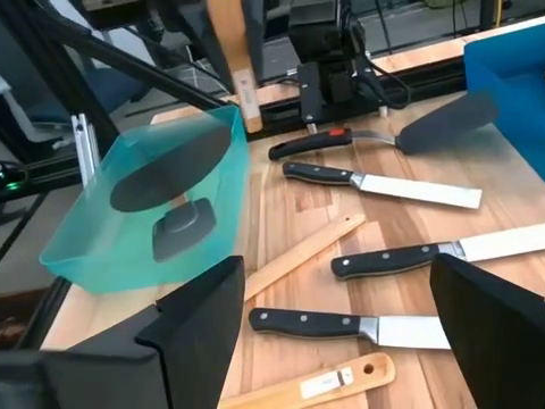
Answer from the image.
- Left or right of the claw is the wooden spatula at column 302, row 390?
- The wooden spatula at column 302, row 390? left.
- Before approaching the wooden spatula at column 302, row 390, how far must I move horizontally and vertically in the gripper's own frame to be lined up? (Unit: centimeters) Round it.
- Move the gripper 2 cm to the left and 17 cm down.
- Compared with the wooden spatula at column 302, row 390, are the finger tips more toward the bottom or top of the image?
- The finger tips are closer to the top edge than the wooden spatula at column 302, row 390.
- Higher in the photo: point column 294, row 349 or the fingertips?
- The fingertips are higher in the photo.
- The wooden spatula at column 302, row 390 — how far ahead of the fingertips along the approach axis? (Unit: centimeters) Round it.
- Looks like 11 cm.
